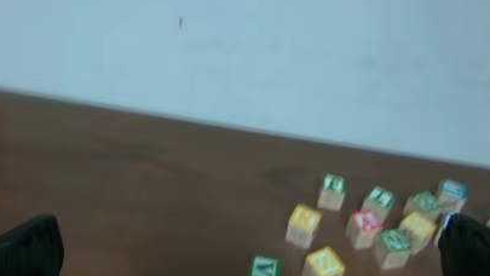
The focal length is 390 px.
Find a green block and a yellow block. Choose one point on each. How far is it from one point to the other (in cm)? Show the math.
Green block: pixel (265, 265), depth ≈ 39.8 cm
Yellow block: pixel (327, 265), depth ≈ 40.4 cm
Difference in the image plane ≈ 6.4 cm
Depth difference = 40.4 − 39.8 = 0.6 cm
Total distance = √(difference in the image plane² + depth difference²) = √(6.4² + 0.6²) = 6.4 cm
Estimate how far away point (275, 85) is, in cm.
60.3
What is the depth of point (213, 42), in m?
0.58
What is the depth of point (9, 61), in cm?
66.2
